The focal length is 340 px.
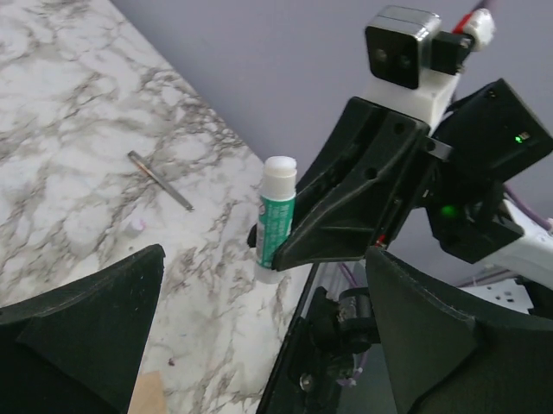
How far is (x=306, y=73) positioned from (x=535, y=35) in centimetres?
36.6

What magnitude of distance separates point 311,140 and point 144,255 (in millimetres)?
631

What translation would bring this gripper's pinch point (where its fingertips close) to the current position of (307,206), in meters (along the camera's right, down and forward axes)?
(0.025, -0.022, 0.072)

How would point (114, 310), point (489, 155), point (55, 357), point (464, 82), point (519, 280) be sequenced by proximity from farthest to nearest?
point (464, 82)
point (519, 280)
point (489, 155)
point (114, 310)
point (55, 357)

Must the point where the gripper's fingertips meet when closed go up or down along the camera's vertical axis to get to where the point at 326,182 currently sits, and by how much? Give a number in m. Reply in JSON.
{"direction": "up", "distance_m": 0.038}

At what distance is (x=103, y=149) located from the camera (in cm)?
49.7

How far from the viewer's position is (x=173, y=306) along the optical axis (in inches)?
17.90

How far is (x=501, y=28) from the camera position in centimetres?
51.6

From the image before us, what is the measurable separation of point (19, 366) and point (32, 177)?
0.43 m

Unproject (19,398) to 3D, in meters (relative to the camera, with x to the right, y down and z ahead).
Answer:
(-0.053, 0.038, 0.068)

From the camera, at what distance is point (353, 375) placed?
615 mm

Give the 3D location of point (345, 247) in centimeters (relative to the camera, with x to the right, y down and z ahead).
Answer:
(4.5, 2.5, 23.3)

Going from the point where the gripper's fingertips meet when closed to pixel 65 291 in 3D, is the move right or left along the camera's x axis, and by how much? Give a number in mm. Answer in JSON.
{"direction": "left", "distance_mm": 53}

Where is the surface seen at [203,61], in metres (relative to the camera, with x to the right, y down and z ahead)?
(-0.160, -0.316, 0.710)

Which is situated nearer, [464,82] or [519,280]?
[519,280]

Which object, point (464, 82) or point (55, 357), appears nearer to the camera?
point (55, 357)

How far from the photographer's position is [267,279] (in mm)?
206

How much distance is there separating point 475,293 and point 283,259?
40.9 cm

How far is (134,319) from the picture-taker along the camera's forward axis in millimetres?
118

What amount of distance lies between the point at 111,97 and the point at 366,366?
2.204 feet

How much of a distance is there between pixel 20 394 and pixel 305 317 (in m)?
0.57

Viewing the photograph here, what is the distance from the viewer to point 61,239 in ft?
1.31

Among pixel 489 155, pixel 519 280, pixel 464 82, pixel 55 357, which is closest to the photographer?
pixel 55 357

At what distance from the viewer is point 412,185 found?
0.23 meters

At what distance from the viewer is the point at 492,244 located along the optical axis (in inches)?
11.93

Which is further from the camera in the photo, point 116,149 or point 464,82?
point 464,82

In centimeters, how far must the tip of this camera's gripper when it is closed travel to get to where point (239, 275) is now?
42.2
